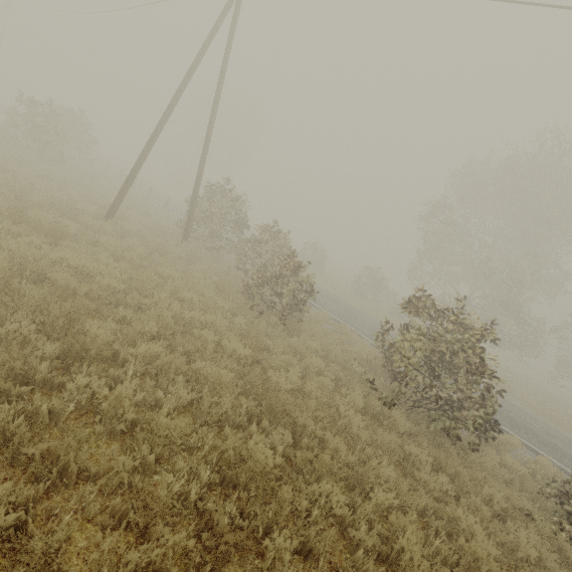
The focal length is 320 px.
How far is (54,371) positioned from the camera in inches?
171

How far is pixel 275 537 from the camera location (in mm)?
3437

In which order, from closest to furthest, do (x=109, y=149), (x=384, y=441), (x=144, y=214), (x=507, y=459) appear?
(x=384, y=441) < (x=507, y=459) < (x=144, y=214) < (x=109, y=149)

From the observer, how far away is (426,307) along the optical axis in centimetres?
799

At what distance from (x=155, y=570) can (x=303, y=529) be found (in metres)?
1.71

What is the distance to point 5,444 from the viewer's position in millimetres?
3240

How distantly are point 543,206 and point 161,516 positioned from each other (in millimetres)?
29999

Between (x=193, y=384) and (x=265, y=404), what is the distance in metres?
1.34

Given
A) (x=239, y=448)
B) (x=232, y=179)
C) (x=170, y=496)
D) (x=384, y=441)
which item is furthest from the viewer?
(x=232, y=179)

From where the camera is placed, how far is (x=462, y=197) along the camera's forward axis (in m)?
25.3

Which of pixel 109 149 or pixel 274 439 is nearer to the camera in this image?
pixel 274 439

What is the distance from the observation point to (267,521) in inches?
144

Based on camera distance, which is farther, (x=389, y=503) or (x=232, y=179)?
(x=232, y=179)

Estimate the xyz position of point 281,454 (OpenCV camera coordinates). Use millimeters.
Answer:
(-65, 2552, 4884)

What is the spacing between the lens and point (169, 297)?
8232 mm

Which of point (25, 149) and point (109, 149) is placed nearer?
point (25, 149)

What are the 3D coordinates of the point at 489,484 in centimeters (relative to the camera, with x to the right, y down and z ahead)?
(428, 416, 657)

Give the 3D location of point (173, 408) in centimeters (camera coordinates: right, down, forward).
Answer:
(-161, 176, 469)

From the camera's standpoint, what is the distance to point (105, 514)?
3226mm

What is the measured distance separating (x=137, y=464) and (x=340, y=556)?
110 inches

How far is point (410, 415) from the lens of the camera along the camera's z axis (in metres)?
8.73

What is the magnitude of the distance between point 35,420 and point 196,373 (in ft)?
8.20
